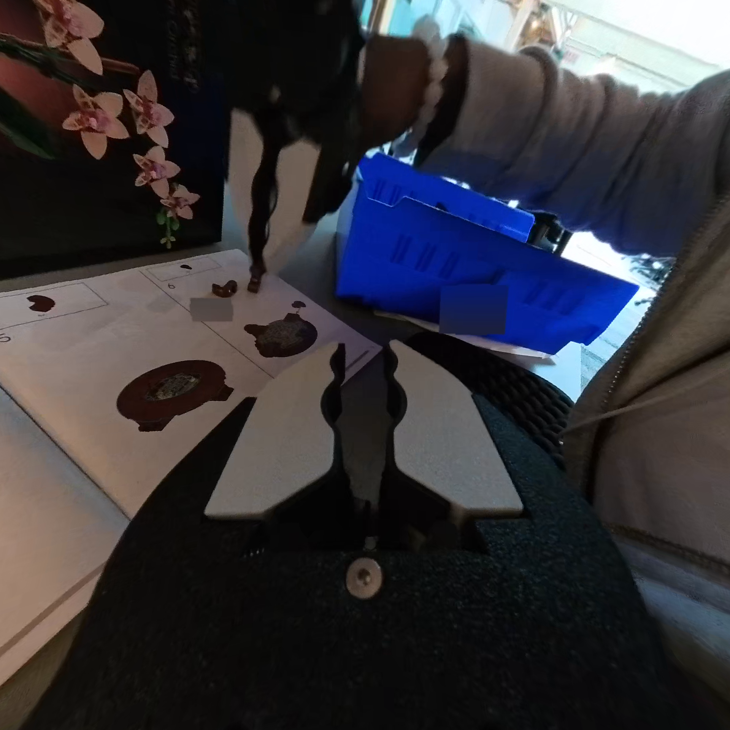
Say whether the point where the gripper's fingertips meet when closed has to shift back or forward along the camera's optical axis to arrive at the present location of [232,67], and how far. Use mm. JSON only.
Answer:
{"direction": "forward", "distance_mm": 23}

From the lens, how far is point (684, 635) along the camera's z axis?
125 millimetres

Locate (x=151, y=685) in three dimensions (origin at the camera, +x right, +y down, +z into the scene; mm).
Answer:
(-28, 42, 40)

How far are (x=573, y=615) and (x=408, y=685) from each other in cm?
2.6

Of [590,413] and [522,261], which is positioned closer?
[590,413]

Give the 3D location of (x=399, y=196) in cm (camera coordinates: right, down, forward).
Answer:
(4.5, -22.3, 40.6)

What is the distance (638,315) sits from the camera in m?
3.204

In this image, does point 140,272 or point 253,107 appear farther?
point 140,272

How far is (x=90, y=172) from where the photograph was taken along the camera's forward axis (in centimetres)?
18.6

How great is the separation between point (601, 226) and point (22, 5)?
0.399 m

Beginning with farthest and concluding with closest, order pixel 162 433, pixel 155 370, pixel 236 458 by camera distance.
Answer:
1. pixel 155 370
2. pixel 162 433
3. pixel 236 458

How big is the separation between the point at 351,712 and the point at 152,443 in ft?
0.502

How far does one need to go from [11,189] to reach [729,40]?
242.07 inches

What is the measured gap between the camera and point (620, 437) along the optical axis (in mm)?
190

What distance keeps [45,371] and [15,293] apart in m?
0.067

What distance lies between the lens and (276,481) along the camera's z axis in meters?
0.070

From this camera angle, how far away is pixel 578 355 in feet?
1.353

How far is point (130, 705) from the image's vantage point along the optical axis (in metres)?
0.038

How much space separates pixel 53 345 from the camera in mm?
167

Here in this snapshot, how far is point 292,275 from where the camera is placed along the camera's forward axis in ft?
0.993

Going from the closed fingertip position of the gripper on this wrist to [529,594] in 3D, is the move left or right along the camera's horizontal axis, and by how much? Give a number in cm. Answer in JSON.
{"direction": "right", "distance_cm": 2.5}

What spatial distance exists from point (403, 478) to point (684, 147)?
0.324m

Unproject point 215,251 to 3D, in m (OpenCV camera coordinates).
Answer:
(-0.138, -0.105, 0.284)

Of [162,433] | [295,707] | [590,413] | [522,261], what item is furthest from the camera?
[522,261]

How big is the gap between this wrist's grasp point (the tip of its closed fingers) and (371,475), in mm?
82

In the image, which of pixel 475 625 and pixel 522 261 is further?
pixel 522 261

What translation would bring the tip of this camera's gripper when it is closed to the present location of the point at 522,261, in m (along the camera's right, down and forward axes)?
(0.135, -0.080, 0.118)
